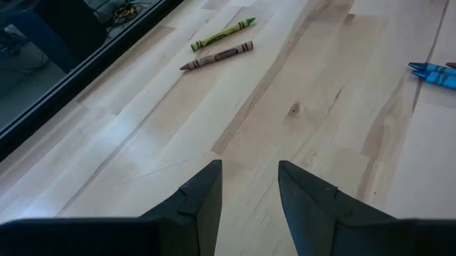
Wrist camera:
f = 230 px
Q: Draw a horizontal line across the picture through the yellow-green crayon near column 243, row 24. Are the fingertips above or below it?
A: In the picture, the fingertips are below the yellow-green crayon near column 243, row 24.
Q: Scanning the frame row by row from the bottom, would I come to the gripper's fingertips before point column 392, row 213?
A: No.
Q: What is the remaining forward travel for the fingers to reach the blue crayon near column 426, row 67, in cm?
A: 9.9 cm more.
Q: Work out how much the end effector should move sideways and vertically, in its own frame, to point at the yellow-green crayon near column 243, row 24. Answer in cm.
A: Go 0.6 cm right and 8.3 cm up.
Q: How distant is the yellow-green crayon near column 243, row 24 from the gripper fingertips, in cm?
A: Close to 24.8 cm.
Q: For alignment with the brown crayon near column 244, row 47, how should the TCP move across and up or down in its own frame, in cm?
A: Go 0.6 cm right and 5.5 cm up.
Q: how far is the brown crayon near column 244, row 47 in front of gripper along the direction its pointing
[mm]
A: 191 mm from the fingertips.
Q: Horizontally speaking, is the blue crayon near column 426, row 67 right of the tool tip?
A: Yes.
